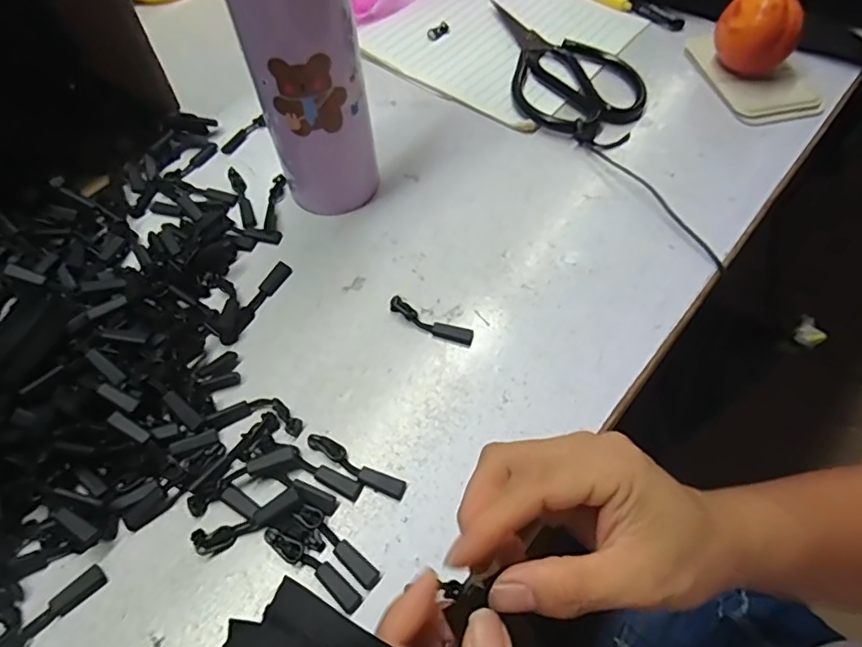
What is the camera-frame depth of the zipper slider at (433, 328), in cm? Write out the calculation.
Edge pixels: (390, 303), (472, 342)
Actual size parallel to the image plane ~ 5.4 cm
Size in the image = sqrt((472 - 390)**2 + (342 - 303)**2) = 91 px
Focal length ~ 550 px
Distance = focal length * actual size / size in the image = 550 * 5.4 / 91 = 32.6 cm
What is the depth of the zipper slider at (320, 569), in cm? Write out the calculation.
Edge pixels: (268, 529), (359, 606)
Actual size parallel to the image plane ~ 5.5 cm
Size in the image = sqrt((359 - 268)**2 + (606 - 529)**2) = 119 px
Distance = focal length * actual size / size in the image = 550 * 5.5 / 119 = 25.4 cm
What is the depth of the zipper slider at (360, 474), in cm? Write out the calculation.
Edge pixels: (307, 438), (404, 495)
Actual size parallel to the image plane ~ 5.7 cm
Size in the image = sqrt((404 - 307)**2 + (495 - 438)**2) = 113 px
Distance = focal length * actual size / size in the image = 550 * 5.7 / 113 = 27.7 cm
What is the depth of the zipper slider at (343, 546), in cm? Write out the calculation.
Edge pixels: (304, 505), (376, 585)
Actual size parallel to the image plane ~ 5.1 cm
Size in the image = sqrt((376 - 304)**2 + (585 - 505)**2) = 108 px
Distance = focal length * actual size / size in the image = 550 * 5.1 / 108 = 26.0 cm
